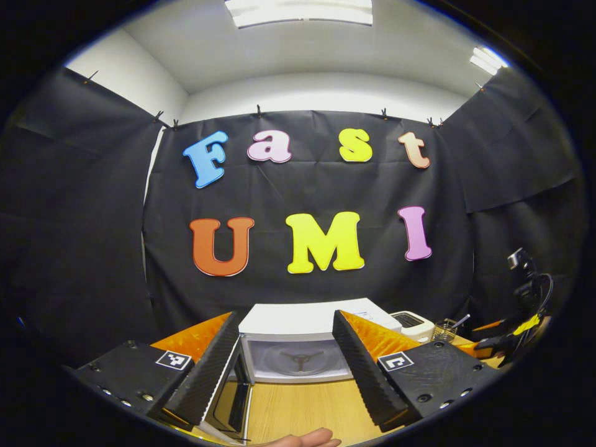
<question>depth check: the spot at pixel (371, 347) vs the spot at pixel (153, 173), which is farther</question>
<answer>The spot at pixel (153, 173).</answer>
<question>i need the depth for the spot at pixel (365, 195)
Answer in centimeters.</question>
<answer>Approx. 87.9 cm.</answer>
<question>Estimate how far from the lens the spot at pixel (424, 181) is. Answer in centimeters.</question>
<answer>Approx. 87.8 cm.</answer>
